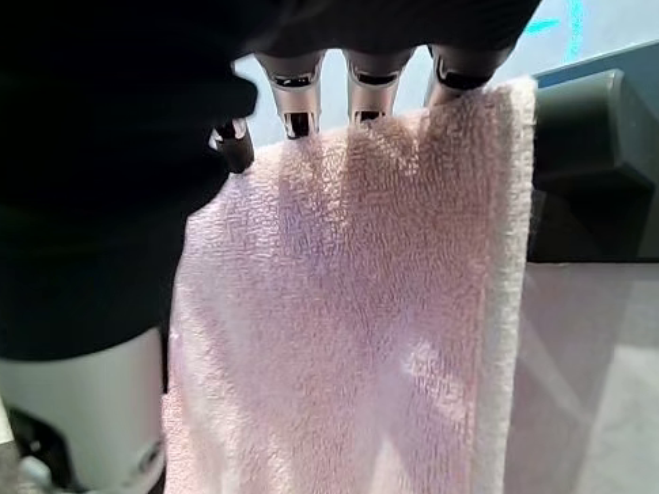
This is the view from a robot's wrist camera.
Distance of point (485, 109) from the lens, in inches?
Looks like 4.7 inches.
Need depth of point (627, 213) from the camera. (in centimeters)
18.5 centimeters from the camera.
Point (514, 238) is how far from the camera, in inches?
Close to 4.6 inches.
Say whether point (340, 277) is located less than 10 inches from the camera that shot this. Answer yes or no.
Yes.
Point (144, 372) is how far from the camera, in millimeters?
I'd estimate 64 millimeters.
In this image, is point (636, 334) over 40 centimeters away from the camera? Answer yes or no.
No.
